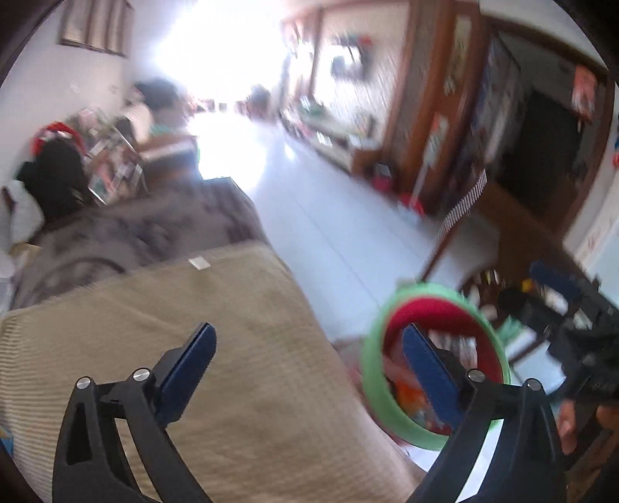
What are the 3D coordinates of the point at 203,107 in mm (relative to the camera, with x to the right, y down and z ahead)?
(-2287, -3322, 3989)

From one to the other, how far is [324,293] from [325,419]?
108.2 centimetres

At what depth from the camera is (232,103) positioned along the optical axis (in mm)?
4048

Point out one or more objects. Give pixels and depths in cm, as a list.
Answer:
- tan ribbed cushion (251,374): 26.8 cm
- small white scrap (199,263): 38.2 cm
- red bin (422,312): 34.5 cm

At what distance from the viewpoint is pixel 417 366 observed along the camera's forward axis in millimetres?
92

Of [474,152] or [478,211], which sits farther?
[474,152]

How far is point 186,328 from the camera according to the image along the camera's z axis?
11.66 inches

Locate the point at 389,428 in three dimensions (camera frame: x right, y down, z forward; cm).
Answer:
(8.9, 18.6, 20.7)

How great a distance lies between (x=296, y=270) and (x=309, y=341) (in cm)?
110.6

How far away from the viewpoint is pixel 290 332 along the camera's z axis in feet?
1.042

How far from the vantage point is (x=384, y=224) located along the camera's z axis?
1.889 meters

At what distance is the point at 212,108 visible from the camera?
406.8cm

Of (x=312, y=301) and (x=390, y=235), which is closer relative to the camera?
(x=312, y=301)

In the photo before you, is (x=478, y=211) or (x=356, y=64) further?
(x=356, y=64)

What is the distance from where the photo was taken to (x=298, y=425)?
22.9 centimetres

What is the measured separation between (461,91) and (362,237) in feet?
5.133

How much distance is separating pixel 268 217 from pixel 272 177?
72.6 centimetres

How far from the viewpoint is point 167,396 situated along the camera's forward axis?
2.41 inches
